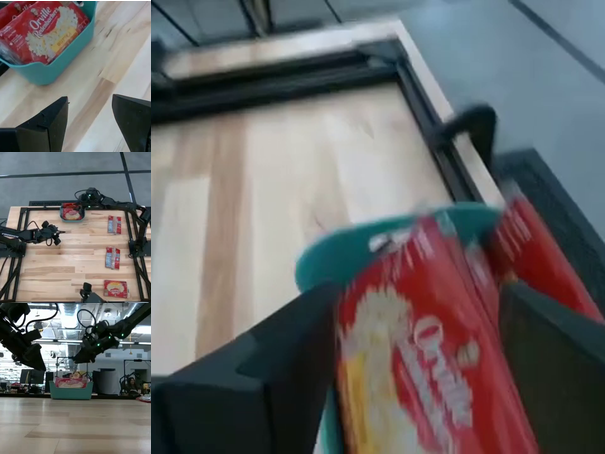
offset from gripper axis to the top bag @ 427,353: right 1 cm; down 7 cm
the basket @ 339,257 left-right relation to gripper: left
